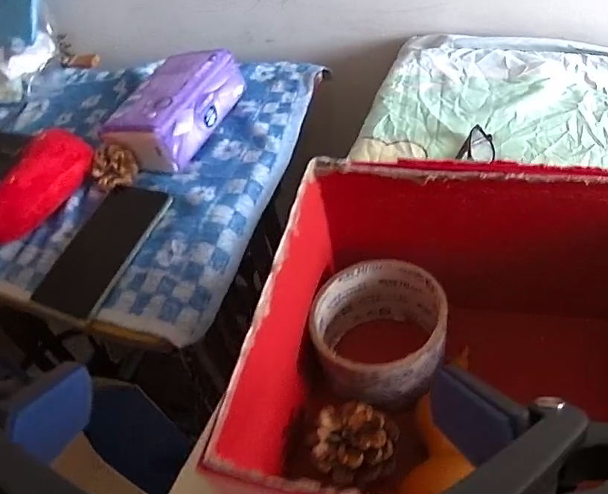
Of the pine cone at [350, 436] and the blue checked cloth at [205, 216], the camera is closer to the pine cone.
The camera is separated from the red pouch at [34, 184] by 52.3cm.
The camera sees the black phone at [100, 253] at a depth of 50.4cm.
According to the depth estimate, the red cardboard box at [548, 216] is 30.2cm from the camera.
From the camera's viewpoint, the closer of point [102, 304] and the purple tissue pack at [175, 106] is point [102, 304].
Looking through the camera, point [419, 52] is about 63.6cm away.
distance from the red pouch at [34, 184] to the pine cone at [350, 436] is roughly 41.6cm
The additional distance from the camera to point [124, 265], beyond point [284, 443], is 18.3cm.
